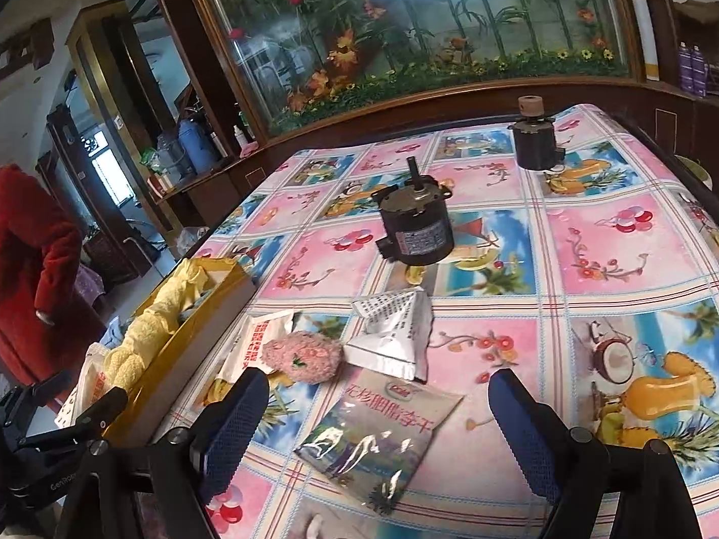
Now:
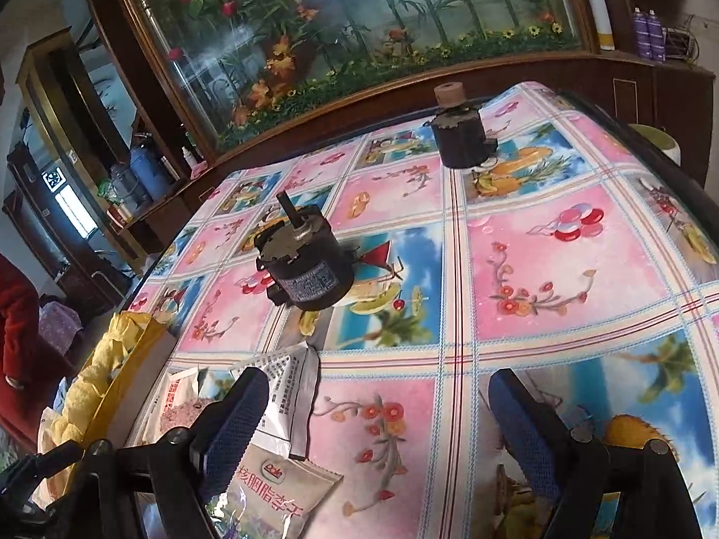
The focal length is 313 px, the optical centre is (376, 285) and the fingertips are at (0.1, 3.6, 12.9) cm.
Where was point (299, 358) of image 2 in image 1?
[419, 296]
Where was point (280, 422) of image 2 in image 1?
[408, 347]
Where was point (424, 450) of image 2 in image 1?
[534, 372]
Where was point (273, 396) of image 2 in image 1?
[401, 323]
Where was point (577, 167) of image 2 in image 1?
[632, 179]
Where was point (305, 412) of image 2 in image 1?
[424, 343]
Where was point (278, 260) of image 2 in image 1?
[402, 212]
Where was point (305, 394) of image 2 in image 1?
[425, 328]
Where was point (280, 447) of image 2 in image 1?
[406, 369]
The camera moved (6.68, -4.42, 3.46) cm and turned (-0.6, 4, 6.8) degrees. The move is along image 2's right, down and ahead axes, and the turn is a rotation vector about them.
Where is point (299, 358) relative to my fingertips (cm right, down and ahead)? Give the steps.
In image 1: (419, 296)
Lens distortion: small
Without the rotation = (419, 296) rotated by (0.6, -4, -6.8) degrees = (398, 289)
Parallax in x = 398 - 299 = 99 px
Pixels from centre = 398 - 376 = 22 px
Depth = (focal length * move right - pixels from centre * move ahead) / parallax = (313 * 6.68 - 22 * 3.46) / 99 = (2090.84 - 76.12) / 99 = 2014.72 / 99 = 20.4 cm
Right of the camera ~ -5.2 cm
Down from the camera ~ 5.0 cm
Offset = (right, down, depth) - fingertips = (-5.2, 5.0, 20.4) - (0.1, 3.6, 12.9) = (-5.3, 1.4, 7.5) cm
Between the fingers? no
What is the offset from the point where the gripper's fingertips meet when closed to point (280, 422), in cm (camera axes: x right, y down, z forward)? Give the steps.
In image 1: (408, 347)
Lens distortion: too large to triangulate
Depth ~ 16.3 cm
Right of the camera ~ -5.6 cm
Down from the camera ~ 8.0 cm
Offset = (right, down, depth) - fingertips = (-5.6, 8.0, 16.3) - (0.1, 3.6, 12.9) = (-5.7, 4.4, 3.4) cm
Between the fingers? no
